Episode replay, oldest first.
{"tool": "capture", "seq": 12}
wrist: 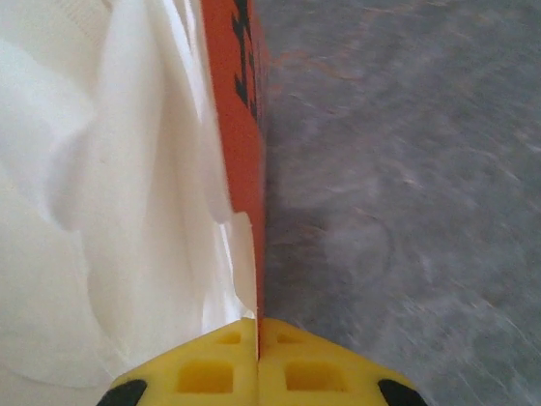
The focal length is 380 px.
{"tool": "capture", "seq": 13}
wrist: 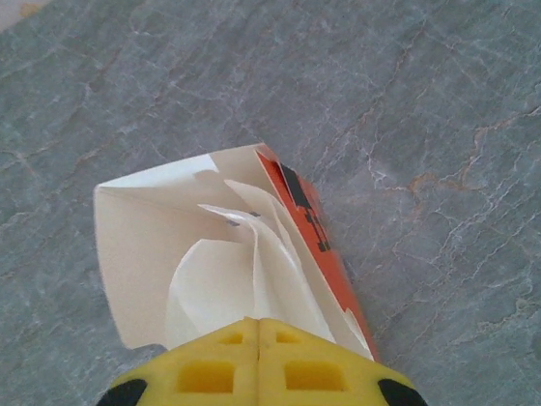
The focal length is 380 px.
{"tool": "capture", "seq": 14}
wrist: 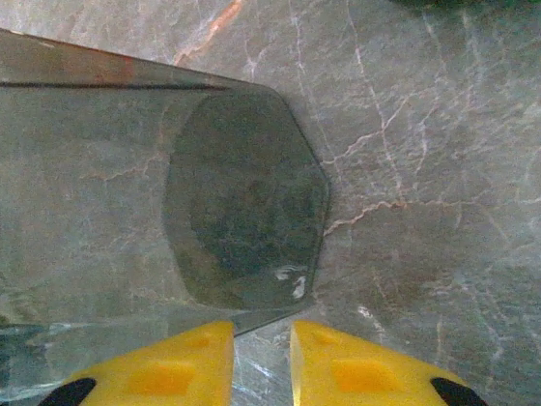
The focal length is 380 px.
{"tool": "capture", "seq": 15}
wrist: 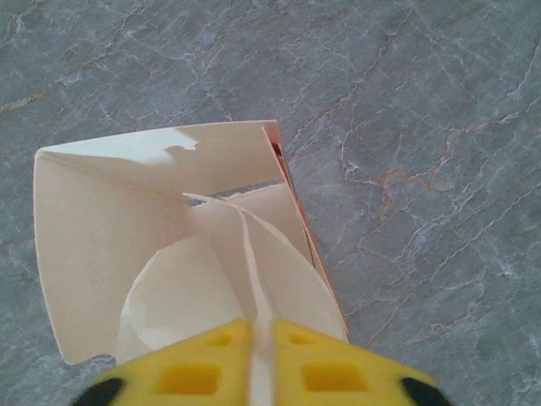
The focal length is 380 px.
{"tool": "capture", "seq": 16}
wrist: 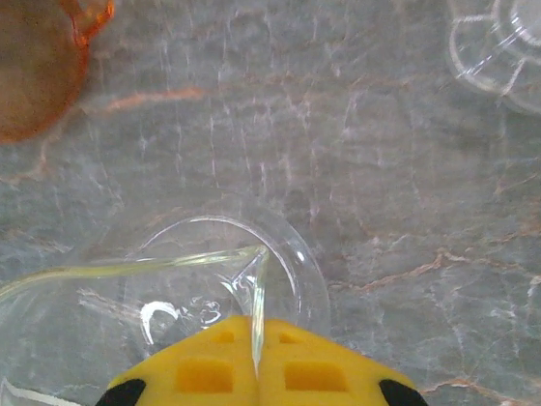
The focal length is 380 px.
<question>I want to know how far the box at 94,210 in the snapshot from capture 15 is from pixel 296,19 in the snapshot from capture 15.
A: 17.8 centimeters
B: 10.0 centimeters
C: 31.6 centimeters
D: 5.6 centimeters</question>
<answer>A: 17.8 centimeters</answer>
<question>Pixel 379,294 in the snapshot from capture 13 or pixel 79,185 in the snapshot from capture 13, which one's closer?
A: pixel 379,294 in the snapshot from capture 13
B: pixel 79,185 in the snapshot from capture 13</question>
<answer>A: pixel 379,294 in the snapshot from capture 13</answer>
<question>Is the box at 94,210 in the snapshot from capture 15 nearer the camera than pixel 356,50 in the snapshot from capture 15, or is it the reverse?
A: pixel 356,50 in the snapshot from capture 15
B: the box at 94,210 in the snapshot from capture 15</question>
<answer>B: the box at 94,210 in the snapshot from capture 15</answer>
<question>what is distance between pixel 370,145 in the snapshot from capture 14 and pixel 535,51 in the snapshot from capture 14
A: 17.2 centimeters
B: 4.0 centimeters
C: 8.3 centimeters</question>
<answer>B: 4.0 centimeters</answer>
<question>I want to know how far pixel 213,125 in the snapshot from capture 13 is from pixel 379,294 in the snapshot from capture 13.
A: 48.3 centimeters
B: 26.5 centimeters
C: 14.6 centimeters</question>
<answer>C: 14.6 centimeters</answer>
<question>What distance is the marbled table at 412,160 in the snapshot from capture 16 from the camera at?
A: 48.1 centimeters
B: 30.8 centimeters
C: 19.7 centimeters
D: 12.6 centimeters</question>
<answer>C: 19.7 centimeters</answer>
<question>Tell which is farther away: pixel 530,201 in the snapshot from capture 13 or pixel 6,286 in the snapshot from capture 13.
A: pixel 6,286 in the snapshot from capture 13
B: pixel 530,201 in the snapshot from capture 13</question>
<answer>A: pixel 6,286 in the snapshot from capture 13</answer>
